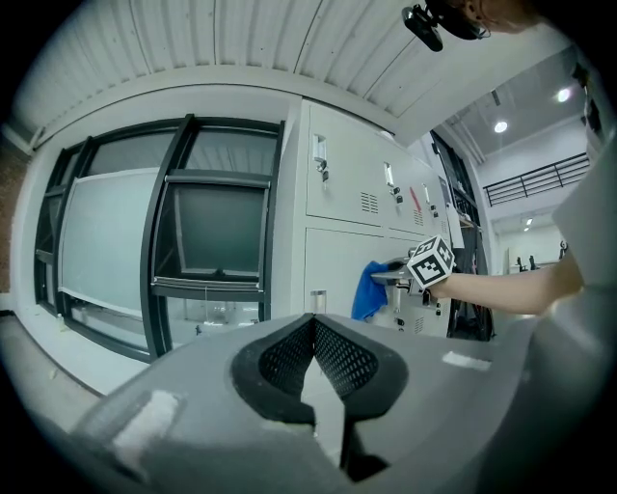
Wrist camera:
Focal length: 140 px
<question>Find the distance between the cloth and the camera.</question>
<answer>14.2 inches</answer>
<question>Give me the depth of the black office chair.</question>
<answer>I can't find the black office chair in this picture.</answer>
